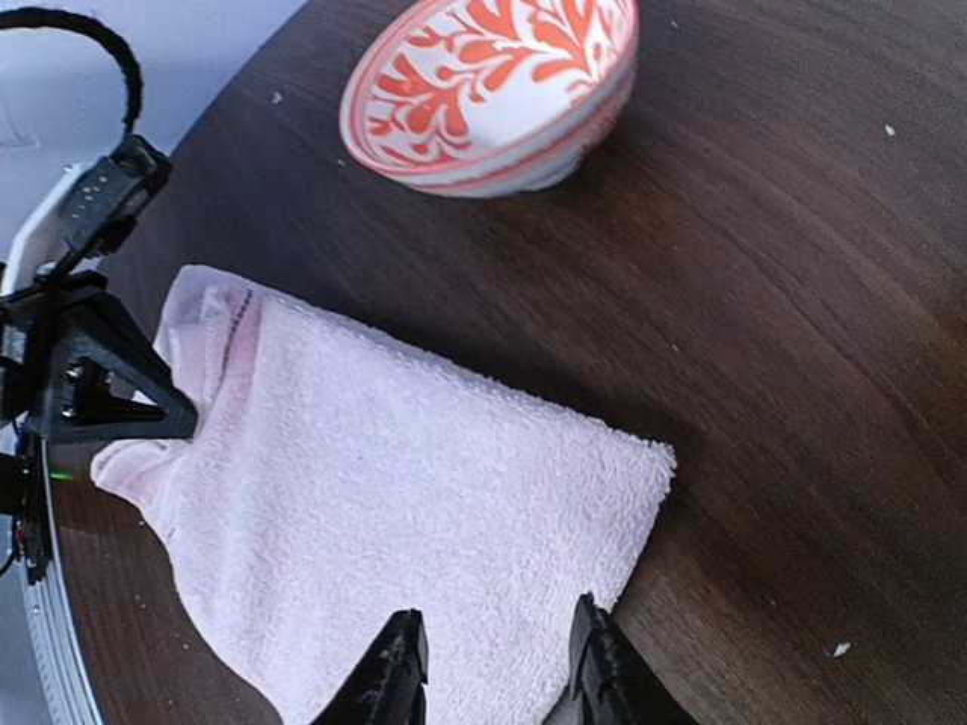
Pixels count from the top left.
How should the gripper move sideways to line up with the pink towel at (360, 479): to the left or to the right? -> left
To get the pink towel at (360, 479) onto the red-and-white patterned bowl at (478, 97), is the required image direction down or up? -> up
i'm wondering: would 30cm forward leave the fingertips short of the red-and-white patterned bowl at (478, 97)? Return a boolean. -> false
